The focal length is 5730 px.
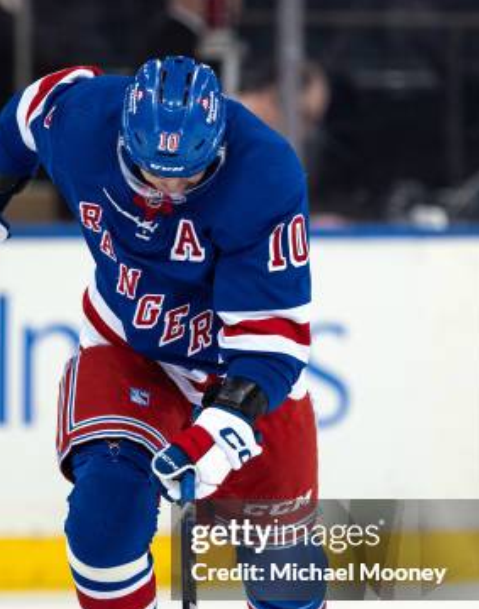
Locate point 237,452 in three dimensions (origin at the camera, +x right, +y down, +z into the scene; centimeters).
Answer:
(0, 25, 977)

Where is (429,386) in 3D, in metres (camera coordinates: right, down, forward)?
(0.63, 0.27, 19.13)

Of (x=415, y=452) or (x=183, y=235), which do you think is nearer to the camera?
(x=183, y=235)

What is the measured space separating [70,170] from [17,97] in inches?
28.6

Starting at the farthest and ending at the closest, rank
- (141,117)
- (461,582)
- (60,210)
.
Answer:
(60,210) → (461,582) → (141,117)

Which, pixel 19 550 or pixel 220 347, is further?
pixel 19 550

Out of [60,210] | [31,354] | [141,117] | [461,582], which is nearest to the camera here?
[141,117]

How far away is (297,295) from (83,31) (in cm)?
1667

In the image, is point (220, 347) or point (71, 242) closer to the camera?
point (220, 347)

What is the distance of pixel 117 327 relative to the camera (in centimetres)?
1087

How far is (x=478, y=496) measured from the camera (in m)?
19.0

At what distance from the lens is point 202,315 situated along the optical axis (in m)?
10.7

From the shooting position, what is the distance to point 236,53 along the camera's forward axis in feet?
75.5

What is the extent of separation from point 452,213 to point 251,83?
181 inches

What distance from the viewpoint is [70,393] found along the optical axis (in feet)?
35.7

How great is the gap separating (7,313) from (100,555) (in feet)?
26.5

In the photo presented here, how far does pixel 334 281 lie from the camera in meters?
18.8

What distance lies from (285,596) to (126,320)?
65 cm

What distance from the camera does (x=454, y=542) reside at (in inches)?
533

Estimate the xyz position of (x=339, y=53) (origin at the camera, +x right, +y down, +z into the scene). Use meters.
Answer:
(0.47, -1.18, 26.87)

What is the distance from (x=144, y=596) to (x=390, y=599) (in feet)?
1.73

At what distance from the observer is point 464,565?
49.2 ft

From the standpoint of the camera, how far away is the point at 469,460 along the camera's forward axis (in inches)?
754
